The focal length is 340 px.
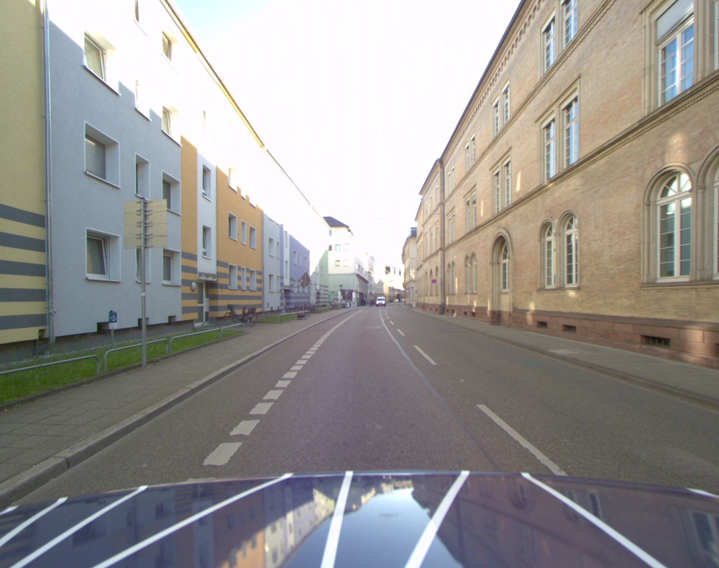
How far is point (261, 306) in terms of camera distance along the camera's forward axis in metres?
23.4

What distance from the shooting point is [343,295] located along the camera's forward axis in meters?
66.5

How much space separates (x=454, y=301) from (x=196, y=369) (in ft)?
77.5

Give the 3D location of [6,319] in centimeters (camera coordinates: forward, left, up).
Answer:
(672, 717, -74)

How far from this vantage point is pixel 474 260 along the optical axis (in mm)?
23521

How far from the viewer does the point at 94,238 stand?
31.2 feet

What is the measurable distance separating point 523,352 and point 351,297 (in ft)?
189

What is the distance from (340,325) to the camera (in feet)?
64.0

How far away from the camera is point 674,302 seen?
8087 mm

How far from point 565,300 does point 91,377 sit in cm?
1389

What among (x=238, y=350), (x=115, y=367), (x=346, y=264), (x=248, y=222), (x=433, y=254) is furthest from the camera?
(x=346, y=264)

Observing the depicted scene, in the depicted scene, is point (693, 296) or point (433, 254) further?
point (433, 254)

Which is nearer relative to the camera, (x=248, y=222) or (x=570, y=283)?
(x=570, y=283)

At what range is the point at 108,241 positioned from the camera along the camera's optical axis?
9937mm

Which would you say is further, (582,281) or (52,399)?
(582,281)

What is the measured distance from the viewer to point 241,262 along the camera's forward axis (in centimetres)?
1998

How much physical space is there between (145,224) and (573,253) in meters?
13.3

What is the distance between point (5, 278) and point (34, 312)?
3.15 ft

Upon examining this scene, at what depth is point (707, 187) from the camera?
24.6ft

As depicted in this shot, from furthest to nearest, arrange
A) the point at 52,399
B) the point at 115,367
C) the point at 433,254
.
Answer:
1. the point at 433,254
2. the point at 115,367
3. the point at 52,399

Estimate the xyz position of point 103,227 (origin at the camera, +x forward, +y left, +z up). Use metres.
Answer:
(9.44, 7.15, 1.57)

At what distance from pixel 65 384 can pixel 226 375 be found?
8.70 feet

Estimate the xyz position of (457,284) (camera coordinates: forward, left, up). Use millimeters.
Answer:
(27395, -7651, -66)
